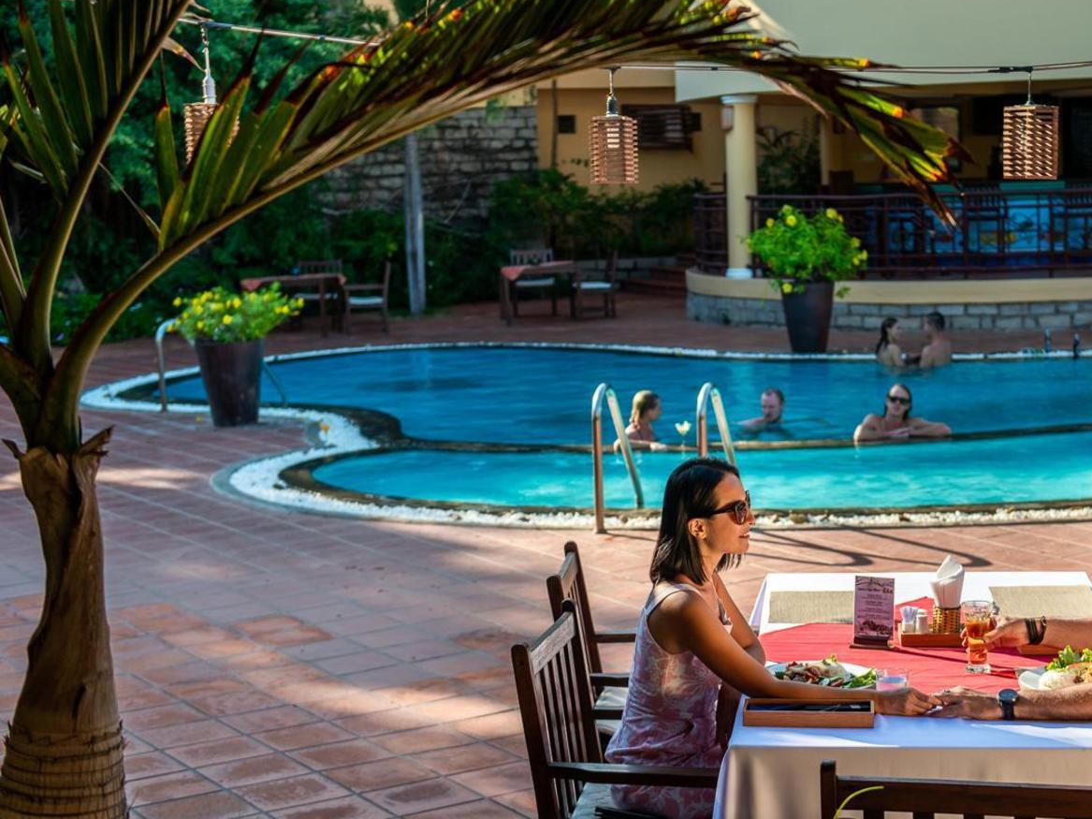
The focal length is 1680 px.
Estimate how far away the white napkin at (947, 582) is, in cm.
457.0
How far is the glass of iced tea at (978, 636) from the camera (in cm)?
446.5
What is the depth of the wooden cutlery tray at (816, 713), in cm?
378.1
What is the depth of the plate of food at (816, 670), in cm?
410.9
